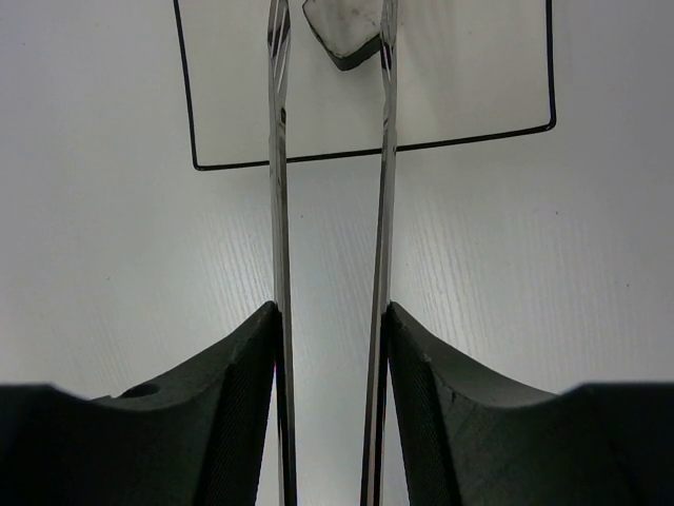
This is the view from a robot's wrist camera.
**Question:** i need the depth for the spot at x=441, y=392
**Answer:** 72 millimeters.

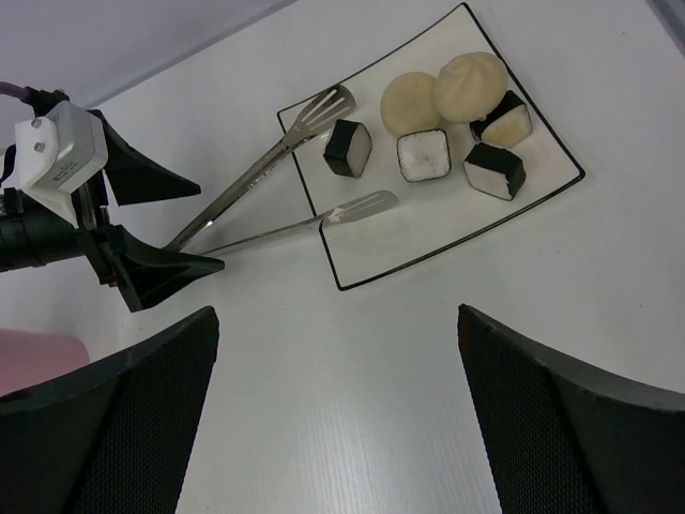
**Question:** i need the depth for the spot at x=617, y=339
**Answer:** 298 millimeters.

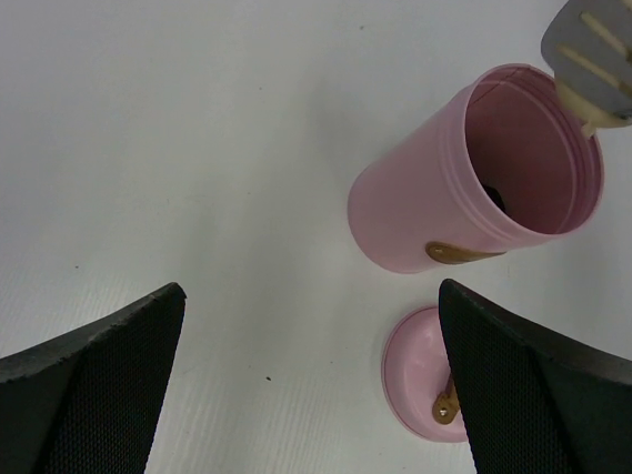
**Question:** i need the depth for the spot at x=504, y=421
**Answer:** 97 millimeters.

